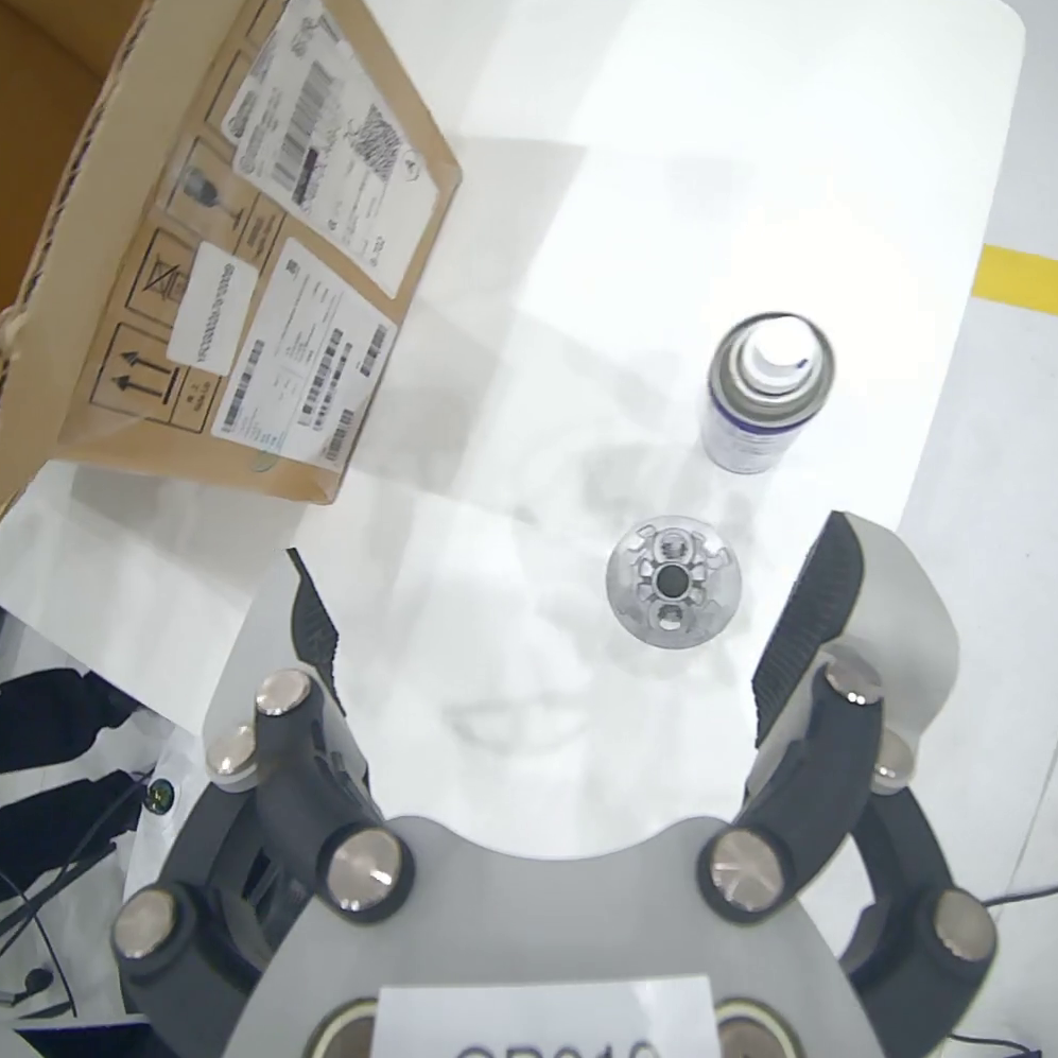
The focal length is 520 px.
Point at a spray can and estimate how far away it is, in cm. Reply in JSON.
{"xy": [772, 370], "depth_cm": 16.7}
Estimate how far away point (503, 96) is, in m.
0.33
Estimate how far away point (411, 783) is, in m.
0.31
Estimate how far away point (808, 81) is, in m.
0.28
